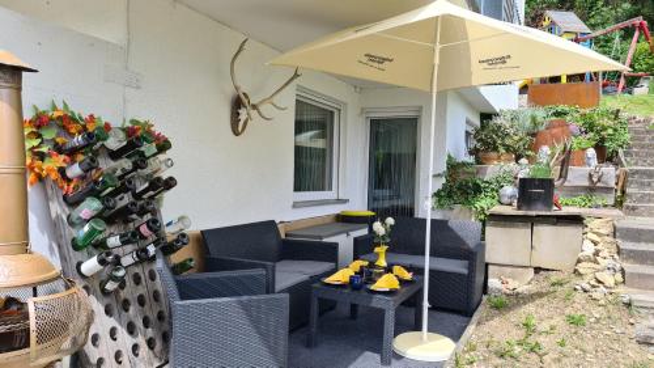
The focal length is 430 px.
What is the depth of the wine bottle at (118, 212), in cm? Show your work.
Opposite edges: (103, 219), (138, 203)
Actual size ≈ 23.4 cm
Size in pixels = √((138 - 103)² + (219 - 203)²) = 38 px
Distance = focal length × actual size / size in pixels = 430 × 23.4 / 38 = 264.8 cm
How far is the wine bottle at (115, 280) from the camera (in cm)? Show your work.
Opposite edges: (113, 266), (113, 292)
Actual size ≈ 14.6 cm
Size in pixels = 292 - 266 = 26 px
Distance = focal length × actual size / size in pixels = 430 × 14.6 / 26 = 241.5 cm
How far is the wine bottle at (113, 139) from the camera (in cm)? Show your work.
Opposite edges: (122, 130), (108, 149)
Actual size ≈ 14.1 cm
Size in pixels = √((122 - 108)² + (149 - 130)²) = 24 px
Distance = focal length × actual size / size in pixels = 430 × 14.1 / 24 = 252.6 cm
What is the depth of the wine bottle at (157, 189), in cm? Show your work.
Opposite edges: (133, 197), (175, 178)
Actual size ≈ 28.3 cm
Size in pixels = √((175 - 133)² + (197 - 178)²) = 46 px
Distance = focal length × actual size / size in pixels = 430 × 28.3 / 46 = 264.5 cm
